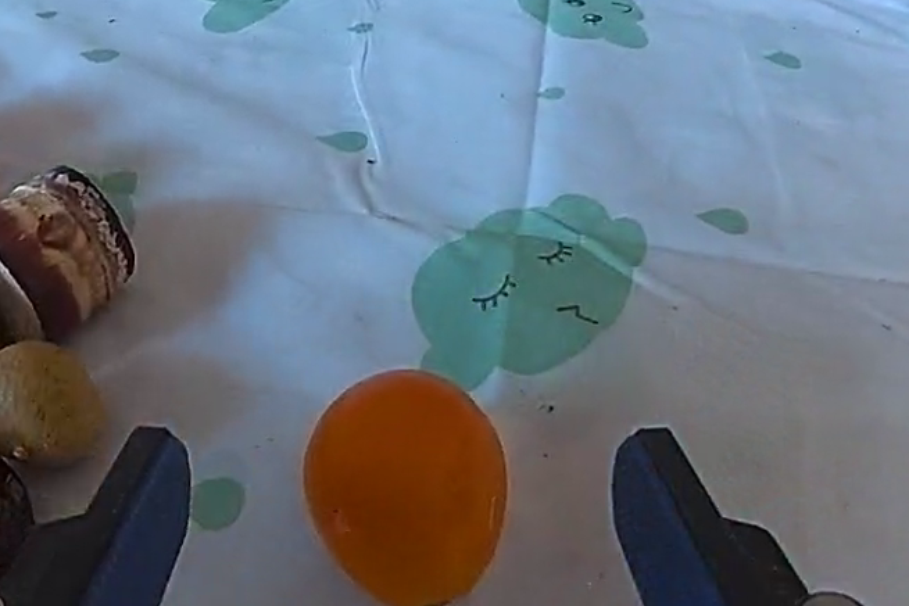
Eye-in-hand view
[INFO] width of the orange near (404, 477) in scene: 33 millimeters
[INFO] range to the orange near (404, 477): 130 millimeters
